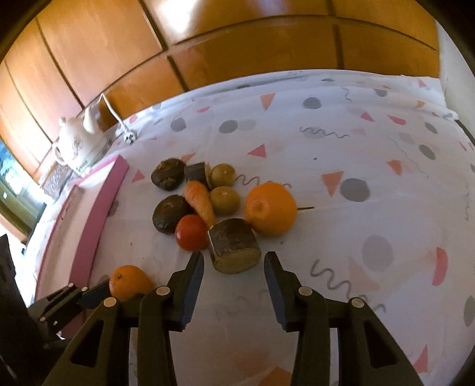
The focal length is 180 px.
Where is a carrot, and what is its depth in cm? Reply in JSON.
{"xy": [195, 192], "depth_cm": 15.9}
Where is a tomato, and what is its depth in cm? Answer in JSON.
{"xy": [190, 232], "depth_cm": 14.2}
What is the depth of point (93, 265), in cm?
17.5
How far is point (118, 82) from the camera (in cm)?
34.7
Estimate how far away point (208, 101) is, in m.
0.34
